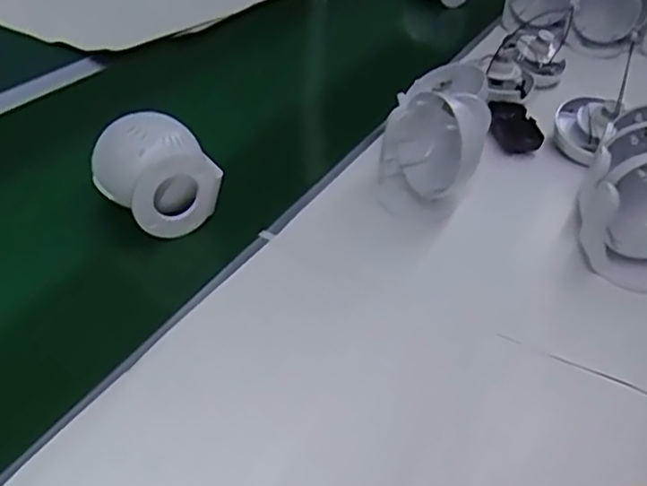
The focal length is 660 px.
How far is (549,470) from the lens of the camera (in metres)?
0.616

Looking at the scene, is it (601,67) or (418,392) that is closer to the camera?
(418,392)

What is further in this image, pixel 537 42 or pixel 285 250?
pixel 537 42

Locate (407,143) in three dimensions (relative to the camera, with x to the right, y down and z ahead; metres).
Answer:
(0.092, -0.110, 0.723)

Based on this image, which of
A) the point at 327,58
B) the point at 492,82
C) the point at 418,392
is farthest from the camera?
the point at 327,58

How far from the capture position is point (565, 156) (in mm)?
842

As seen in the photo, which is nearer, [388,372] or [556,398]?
[556,398]

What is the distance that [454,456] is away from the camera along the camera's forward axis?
65.6cm

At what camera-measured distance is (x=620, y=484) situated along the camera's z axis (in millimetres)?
590

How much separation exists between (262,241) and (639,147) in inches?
15.39

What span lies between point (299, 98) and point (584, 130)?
884 millimetres

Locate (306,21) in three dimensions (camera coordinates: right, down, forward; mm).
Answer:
(-37, -491, 1457)

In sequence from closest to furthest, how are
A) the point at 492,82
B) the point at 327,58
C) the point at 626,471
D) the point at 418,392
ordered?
1. the point at 626,471
2. the point at 418,392
3. the point at 492,82
4. the point at 327,58

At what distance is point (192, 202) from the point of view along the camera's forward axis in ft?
2.106

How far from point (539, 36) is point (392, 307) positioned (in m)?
0.547

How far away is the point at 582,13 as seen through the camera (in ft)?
3.461

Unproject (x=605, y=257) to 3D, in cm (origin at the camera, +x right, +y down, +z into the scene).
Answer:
(28.5, 1.5, 66.6)

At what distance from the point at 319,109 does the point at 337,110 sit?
46 mm

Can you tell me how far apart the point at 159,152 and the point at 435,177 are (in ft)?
0.944

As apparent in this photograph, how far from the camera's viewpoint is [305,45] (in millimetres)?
1499

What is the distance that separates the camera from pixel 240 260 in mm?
682

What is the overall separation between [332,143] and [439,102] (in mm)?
976

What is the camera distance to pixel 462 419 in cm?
64.0
